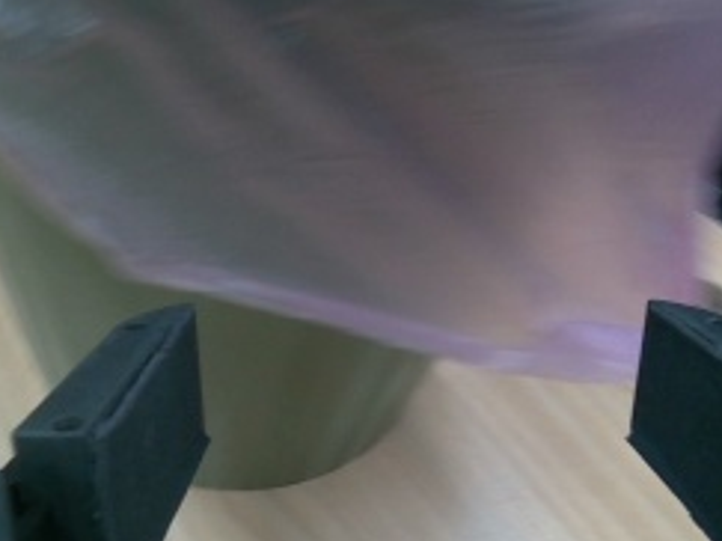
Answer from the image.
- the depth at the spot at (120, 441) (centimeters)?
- 6.9 cm
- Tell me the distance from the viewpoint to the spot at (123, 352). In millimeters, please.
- 83 mm
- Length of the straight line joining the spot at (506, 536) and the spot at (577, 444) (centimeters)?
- 6.0 cm
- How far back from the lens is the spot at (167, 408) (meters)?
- 0.085 m
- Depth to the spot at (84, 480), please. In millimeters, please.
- 65 mm
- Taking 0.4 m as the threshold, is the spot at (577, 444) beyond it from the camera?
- no
